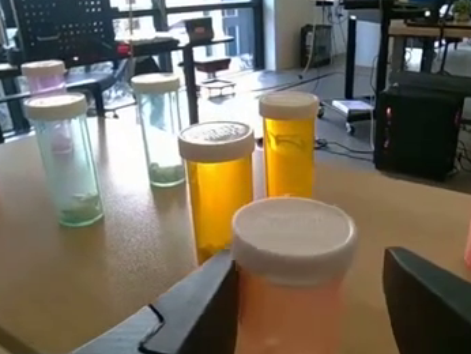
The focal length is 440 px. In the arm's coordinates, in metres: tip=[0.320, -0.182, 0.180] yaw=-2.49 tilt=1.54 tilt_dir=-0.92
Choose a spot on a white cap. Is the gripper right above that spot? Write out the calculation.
White cap: pixel (293, 232)
Where the gripper would land: (319, 264)
Error right in the picture ≈ -0.007 m
Error up in the picture ≈ -0.004 m
Picture right, in the arm's axes = (cos(yaw), sin(yaw)) = (cos(-2.49), sin(-2.49)) = (-0.795, -0.606)
Picture up, in the arm's axes = (-sin(yaw), cos(yaw)) = (0.606, -0.795)
Move = error right × picture right + error up × picture up = -0.007 × (-0.795, -0.606) + (-0.004) × (0.606, -0.795) = (0.003, 0.007) m
Target = tip + move = (0.320, -0.182) + (0.003, 0.007) = (0.323, -0.175) m
Length of the move = √(0.003² + 0.007²) = 0.008 m
Lined up (within 0.02 m)? 0.008 < 0.02, so yes
